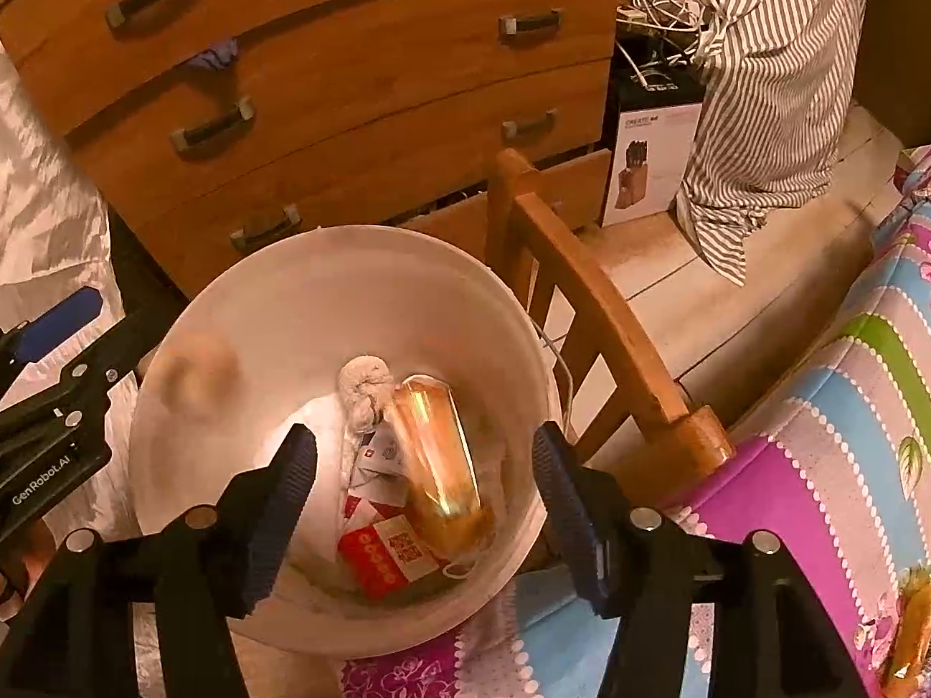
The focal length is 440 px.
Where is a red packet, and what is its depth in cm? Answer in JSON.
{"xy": [386, 555], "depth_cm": 28.4}
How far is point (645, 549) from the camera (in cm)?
6.7
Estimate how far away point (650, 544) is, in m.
0.067
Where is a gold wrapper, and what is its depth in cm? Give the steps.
Location: (450, 519)
Edge pixels: (406, 477), (471, 457)
Size in the image = √((471 - 406)² + (477 - 457)²) = 68 px
Actual size ≈ 5.2 cm
Depth = focal length × actual size / size in the image = 440 × 5.2 / 68 = 33.6 cm
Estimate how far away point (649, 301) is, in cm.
80.2
